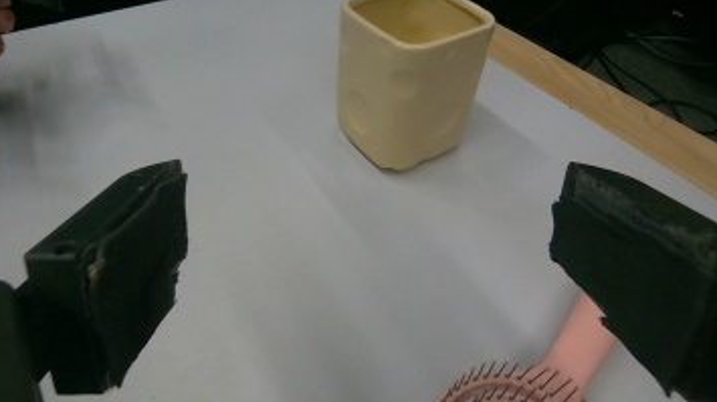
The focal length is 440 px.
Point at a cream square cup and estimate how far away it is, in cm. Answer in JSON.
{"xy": [411, 73], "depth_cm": 26.1}
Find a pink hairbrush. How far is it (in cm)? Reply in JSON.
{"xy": [544, 372], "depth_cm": 20.3}
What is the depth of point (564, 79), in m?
0.447
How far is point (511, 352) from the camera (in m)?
0.235
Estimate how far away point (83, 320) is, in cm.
6.1
